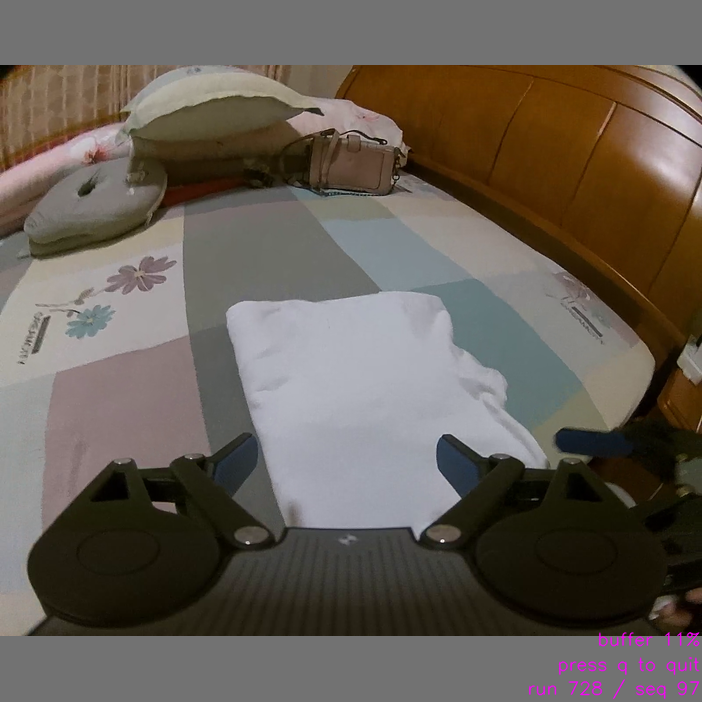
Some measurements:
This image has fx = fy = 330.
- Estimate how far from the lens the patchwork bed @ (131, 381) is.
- The patchwork bed @ (131, 381) sits 25.4 centimetres from the camera.
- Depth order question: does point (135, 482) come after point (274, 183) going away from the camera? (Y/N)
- N.
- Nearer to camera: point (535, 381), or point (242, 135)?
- In the comparison between point (535, 381) and point (242, 135), the closer to the camera is point (535, 381).
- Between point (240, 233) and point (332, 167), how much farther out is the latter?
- Measured from the camera, point (332, 167) sits behind point (240, 233) by 18.5 centimetres.
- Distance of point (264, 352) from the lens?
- Point (264, 352) has a depth from the camera of 27.1 centimetres.
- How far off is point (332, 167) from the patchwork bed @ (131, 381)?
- Between the patchwork bed @ (131, 381) and point (332, 167), the distance is 65.0 centimetres.
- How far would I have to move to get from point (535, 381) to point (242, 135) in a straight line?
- Straight-line distance, point (535, 381) to point (242, 135): 79.0 centimetres.
